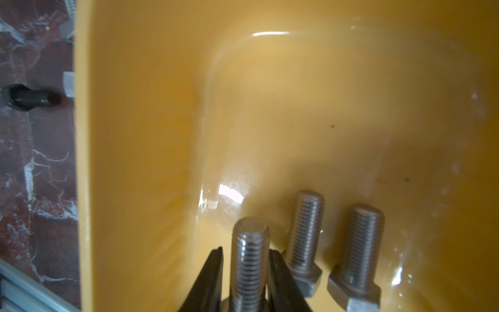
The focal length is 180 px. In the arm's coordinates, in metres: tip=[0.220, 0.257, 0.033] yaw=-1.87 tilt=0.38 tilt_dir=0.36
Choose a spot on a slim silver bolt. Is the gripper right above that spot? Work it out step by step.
Slim silver bolt: pixel (250, 234)
Where the gripper would land: (244, 257)
Gap right in the image ≈ 0.007 m
Gap up in the image ≈ 0.027 m
Image right, in the arm's axes = (cos(yaw), sin(yaw)) = (cos(-1.87), sin(-1.87)) = (-0.295, -0.956)
Image up, in the arm's axes = (-sin(yaw), cos(yaw)) = (0.956, -0.295)
Move = gap right × image right + gap up × image up = 0.007 × (-0.295, -0.956) + 0.027 × (0.956, -0.295) = (0.024, -0.015) m
Goal = tip + move = (0.220, 0.257) + (0.024, -0.015) = (0.244, 0.242) m
Length of the move = √(0.024² + (-0.015)²) = 0.028 m
Lined up (within 0.02 m)? 0.028 ≥ 0.02, so no
